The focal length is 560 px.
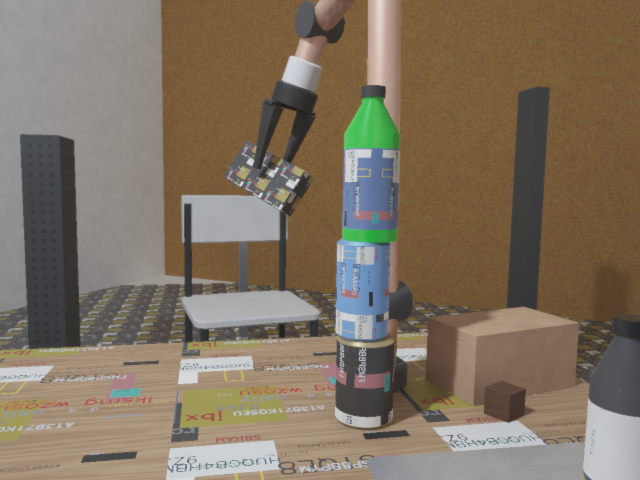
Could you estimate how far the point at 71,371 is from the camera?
2.871ft

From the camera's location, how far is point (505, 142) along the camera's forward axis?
390.0 cm

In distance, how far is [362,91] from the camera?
2.207 feet

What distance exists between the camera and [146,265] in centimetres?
500.3

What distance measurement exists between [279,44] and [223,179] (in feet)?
4.024

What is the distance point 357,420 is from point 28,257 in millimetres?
1508

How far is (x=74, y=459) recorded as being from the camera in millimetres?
605

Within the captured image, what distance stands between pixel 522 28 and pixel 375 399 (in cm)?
374.4

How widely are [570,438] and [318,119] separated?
398.4 centimetres

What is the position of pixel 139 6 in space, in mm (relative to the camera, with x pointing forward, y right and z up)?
(4733, -1531, 1980)

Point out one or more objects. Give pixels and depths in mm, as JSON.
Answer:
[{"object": "can", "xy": [362, 290], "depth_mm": 668}]

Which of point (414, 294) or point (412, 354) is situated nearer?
point (412, 354)

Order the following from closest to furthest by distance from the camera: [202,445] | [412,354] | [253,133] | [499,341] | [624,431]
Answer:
[624,431] → [202,445] → [499,341] → [412,354] → [253,133]

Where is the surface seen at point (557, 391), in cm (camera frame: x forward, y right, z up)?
(82.5, 35.1, -22.4)

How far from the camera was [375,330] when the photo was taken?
2.219 ft

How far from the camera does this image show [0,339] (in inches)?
122.81

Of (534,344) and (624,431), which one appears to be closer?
(624,431)

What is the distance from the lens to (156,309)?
388.2cm
